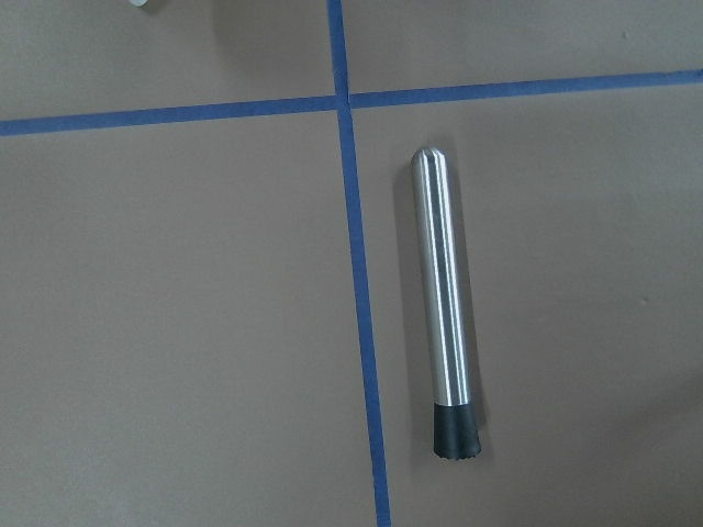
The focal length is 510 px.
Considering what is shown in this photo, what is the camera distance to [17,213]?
1.095ft

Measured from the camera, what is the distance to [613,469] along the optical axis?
1.228ft

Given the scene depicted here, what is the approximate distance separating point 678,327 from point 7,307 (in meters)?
0.469

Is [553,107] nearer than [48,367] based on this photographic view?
No

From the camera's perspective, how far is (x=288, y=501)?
1.164ft

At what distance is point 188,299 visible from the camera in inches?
13.58

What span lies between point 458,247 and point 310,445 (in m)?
0.172

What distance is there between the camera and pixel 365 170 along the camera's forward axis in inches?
13.86

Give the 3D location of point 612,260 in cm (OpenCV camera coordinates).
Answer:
(18.8, -0.4, 36.9)

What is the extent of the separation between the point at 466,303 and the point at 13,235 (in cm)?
30.7

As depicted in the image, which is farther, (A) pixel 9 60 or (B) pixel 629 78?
(B) pixel 629 78

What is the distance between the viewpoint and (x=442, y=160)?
1.120 ft

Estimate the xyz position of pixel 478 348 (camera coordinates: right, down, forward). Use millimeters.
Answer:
(90, 58, 363)

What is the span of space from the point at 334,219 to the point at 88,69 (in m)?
0.189

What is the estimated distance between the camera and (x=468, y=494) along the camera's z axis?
1.200ft

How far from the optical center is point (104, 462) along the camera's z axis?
34.4 cm

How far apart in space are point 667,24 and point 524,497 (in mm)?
357

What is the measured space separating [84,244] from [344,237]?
173 millimetres

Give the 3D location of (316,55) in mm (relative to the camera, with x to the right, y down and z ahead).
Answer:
(-24, -143, 346)

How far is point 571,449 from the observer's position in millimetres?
371
